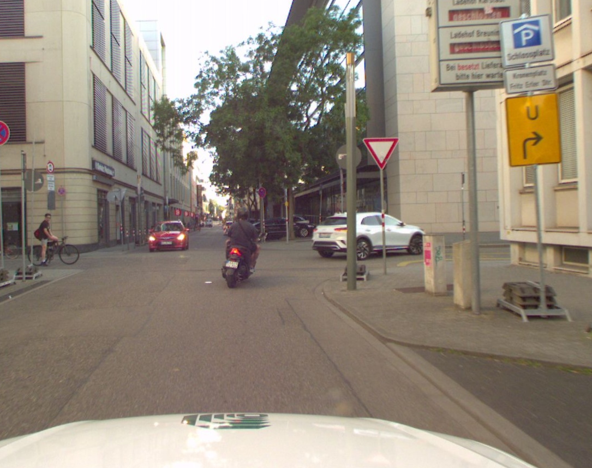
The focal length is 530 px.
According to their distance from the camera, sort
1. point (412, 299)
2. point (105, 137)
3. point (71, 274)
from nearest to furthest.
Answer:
point (412, 299), point (71, 274), point (105, 137)

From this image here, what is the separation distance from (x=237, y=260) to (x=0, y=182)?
20.0 meters

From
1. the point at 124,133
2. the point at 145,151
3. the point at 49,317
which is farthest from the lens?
the point at 145,151

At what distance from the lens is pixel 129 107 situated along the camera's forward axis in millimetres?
38549

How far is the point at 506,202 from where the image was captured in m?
13.4

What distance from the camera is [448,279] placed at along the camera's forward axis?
936 centimetres

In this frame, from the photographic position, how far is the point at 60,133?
82.9ft

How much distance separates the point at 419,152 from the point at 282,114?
9.08 meters

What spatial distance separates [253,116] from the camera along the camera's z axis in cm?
2474

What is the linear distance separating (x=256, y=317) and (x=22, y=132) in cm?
2263

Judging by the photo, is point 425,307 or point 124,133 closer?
point 425,307

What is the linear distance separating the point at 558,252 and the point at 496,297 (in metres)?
3.66

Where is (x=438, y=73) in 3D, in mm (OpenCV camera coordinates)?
(1805, -2081, 7251)

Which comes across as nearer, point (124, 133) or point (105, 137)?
point (105, 137)

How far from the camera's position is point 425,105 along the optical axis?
31303 mm

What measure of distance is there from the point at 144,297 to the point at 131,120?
110 feet

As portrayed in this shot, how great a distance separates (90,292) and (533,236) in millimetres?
9590

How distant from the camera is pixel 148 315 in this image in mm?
7964

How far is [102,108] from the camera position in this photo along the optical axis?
29.8 m

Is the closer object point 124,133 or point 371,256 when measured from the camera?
point 371,256

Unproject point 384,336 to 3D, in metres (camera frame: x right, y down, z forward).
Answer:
(1.00, 1.22, 6.72)

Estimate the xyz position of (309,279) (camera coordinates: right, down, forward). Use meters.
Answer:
(0.20, 1.05, 12.66)

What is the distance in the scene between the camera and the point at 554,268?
12.0 metres
